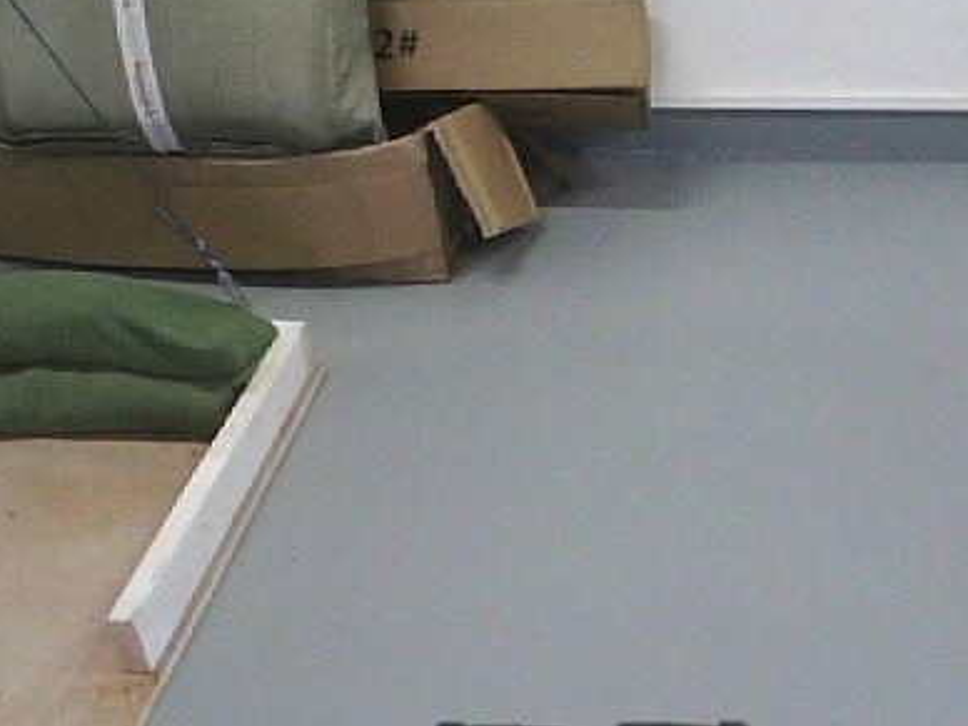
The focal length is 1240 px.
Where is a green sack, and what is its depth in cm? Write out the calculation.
Position in the image: (38, 315)
Edges: (85, 365), (91, 273)
Span in the image = √((91 − 85)² + (365 − 273)²) = 92 px
Physical span ≈ 13.0 cm
Distance = focal length × physical span ÷ span in the image = 1240 × 13.0 ÷ 92 = 175.2 cm
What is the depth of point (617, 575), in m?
1.535
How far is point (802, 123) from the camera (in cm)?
251.7
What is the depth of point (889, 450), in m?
1.739
